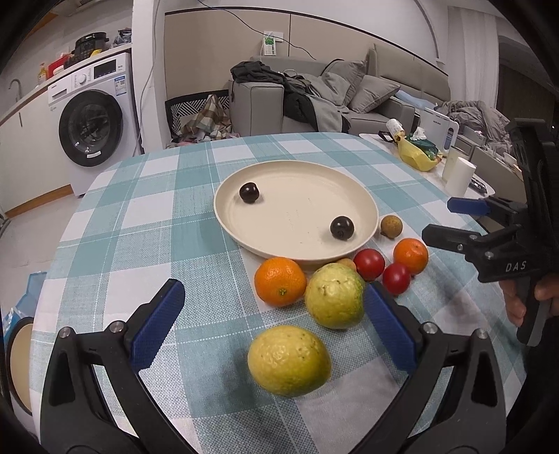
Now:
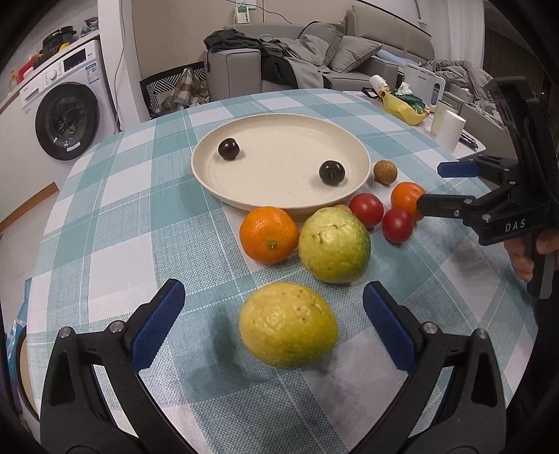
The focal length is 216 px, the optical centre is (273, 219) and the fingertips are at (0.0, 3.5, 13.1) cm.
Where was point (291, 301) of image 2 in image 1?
[294, 342]
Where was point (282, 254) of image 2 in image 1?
[290, 299]
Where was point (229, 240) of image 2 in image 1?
[243, 280]
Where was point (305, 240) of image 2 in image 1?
[311, 291]
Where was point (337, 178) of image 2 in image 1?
[346, 235]
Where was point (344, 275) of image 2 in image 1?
[341, 323]
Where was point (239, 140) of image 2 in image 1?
[260, 185]
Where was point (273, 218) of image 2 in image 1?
[285, 269]
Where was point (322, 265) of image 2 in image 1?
[324, 313]
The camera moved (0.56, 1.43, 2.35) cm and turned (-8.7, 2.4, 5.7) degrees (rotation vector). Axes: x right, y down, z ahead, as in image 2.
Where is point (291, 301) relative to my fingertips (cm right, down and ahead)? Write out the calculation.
Match in image 1: (294, 342)
Lens distortion: too large to triangulate
Depth by eye ≈ 10.5 cm
Right of the camera ≈ 0.9 cm
Down from the camera ≈ 4.2 cm
From the fingertips = (right, down, depth) - fingertips = (0.9, 4.2, 10.5) - (0.0, 3.5, 13.1) = (0.9, 0.7, -2.6) cm
Between the fingers? maybe
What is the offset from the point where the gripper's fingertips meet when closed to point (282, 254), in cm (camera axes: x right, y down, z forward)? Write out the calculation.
Match in image 1: (290, 299)
Lens distortion: small
With the camera's turn undone = (290, 299) rotated by (8.7, -2.4, -5.7) degrees = (286, 262)
Disparity in y = 262 - 254 = 8 px, too small to triangulate
Depth by eye ≈ 15.9 cm
Right of the camera = (x - centre x) * depth / focal length = (282 - 273) * 15.9 / 216 = 0.7 cm
Down from the camera = (y - centre y) * depth / focal length = (254 - 219) * 15.9 / 216 = 2.6 cm
From the fingertips = (right, down, depth) - fingertips = (0.7, 2.6, 15.9) - (0.0, 3.5, 13.1) = (0.7, -0.9, 2.8) cm
Between the fingers? no
